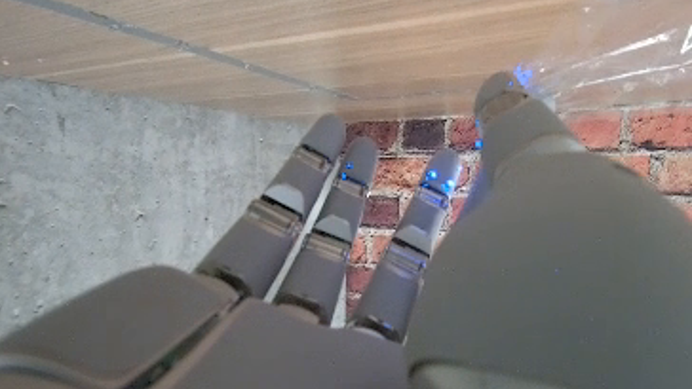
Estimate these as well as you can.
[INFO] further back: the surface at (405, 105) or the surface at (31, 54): The surface at (405, 105)
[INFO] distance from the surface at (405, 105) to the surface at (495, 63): 10.0 inches
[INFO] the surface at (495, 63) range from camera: 15.1 inches
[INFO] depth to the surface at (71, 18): 11.3 inches
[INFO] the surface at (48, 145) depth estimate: 19.1 inches
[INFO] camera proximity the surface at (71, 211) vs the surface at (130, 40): The surface at (130, 40)
